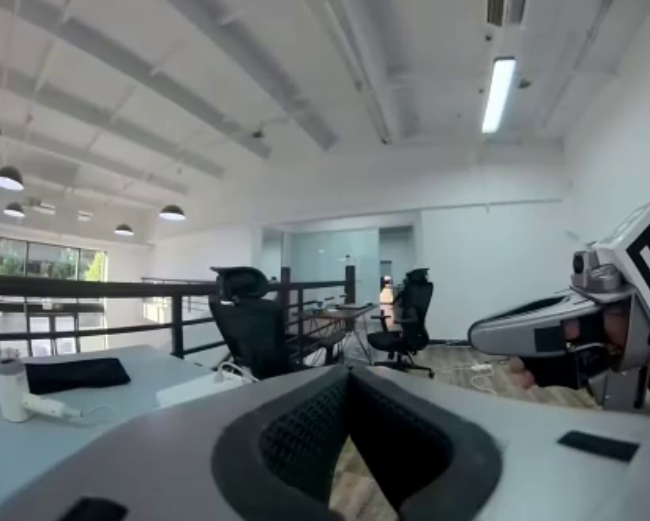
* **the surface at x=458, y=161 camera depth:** 11 ft
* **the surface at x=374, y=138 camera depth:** 13 ft
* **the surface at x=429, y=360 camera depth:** 9 ft
